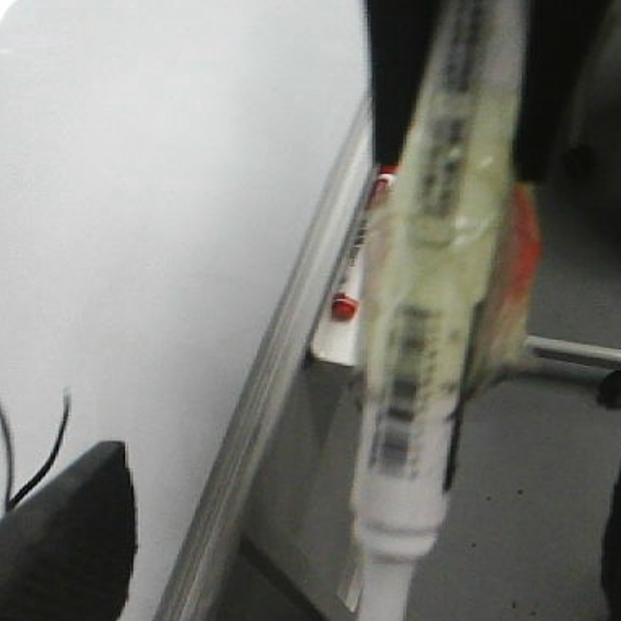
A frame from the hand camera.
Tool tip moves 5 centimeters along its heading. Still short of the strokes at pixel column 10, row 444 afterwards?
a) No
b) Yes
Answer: b
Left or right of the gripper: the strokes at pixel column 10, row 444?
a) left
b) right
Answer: a
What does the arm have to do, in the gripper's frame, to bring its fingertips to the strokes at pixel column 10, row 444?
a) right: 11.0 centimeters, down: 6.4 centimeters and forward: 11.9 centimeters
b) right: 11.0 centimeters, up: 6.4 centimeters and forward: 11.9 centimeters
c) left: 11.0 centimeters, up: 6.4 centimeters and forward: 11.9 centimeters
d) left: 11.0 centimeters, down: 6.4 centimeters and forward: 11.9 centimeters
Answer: d
